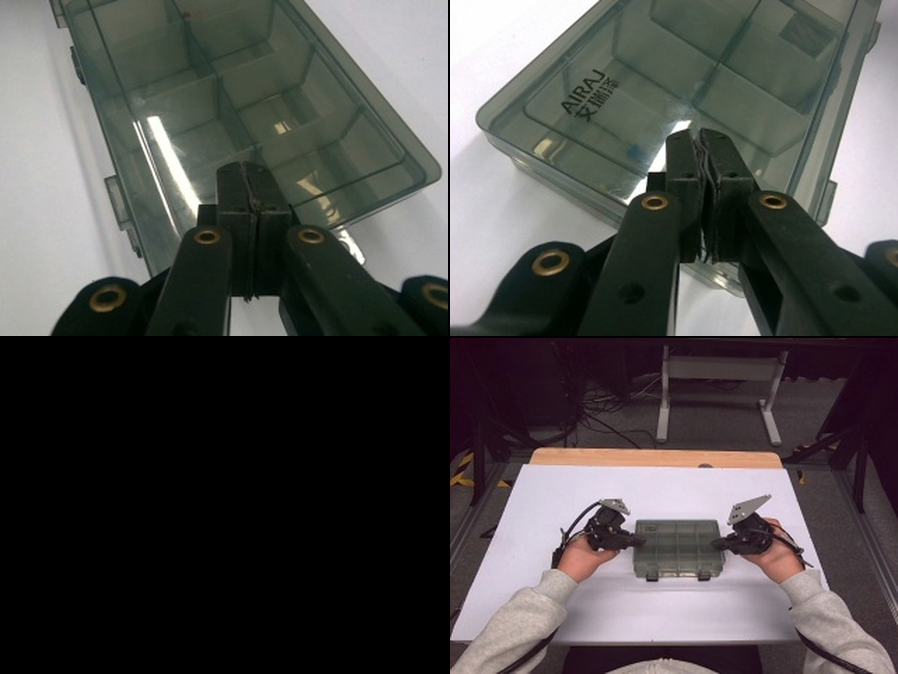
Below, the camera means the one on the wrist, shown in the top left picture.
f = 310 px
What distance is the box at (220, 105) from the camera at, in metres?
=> The estimated depth of the box at (220, 105) from the camera is 0.192m.
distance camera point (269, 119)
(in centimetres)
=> The estimated depth of point (269, 119) from the camera is 20.3cm.
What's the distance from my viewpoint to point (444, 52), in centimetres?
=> The z-distance from the camera to point (444, 52) is 22.8cm.
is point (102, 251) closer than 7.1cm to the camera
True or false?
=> false
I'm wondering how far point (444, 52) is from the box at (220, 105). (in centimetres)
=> Taking depth into account, the box at (220, 105) and point (444, 52) are 17.5cm apart.
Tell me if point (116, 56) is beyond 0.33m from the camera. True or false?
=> false
